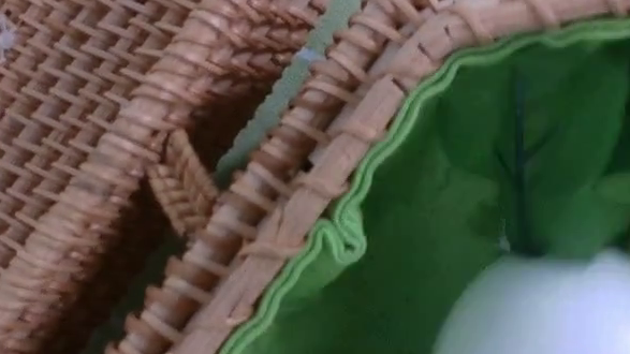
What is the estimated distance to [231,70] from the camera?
193 millimetres

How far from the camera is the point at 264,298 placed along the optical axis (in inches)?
6.10

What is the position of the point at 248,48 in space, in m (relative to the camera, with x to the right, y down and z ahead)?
(-0.013, -0.025, 0.195)

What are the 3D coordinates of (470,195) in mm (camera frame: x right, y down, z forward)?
(41, 5, 257)

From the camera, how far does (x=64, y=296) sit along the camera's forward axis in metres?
0.19

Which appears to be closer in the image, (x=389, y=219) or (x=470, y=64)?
(x=470, y=64)

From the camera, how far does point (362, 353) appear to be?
0.876 feet

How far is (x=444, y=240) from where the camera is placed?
0.26m

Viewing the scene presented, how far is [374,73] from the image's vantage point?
0.528 feet

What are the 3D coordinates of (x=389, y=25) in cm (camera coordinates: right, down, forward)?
(1.2, -2.5, 16.4)

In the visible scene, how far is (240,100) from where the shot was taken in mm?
201

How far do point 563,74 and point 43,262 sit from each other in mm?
103

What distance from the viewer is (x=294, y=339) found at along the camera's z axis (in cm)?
25.8

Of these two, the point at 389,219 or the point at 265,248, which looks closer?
the point at 265,248

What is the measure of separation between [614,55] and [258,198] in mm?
69

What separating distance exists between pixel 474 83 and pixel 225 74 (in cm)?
4.9

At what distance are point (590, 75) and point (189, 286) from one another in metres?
0.08

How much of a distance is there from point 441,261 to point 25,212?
0.11 m

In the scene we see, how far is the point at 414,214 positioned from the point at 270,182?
4.01 inches

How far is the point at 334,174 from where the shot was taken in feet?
0.50
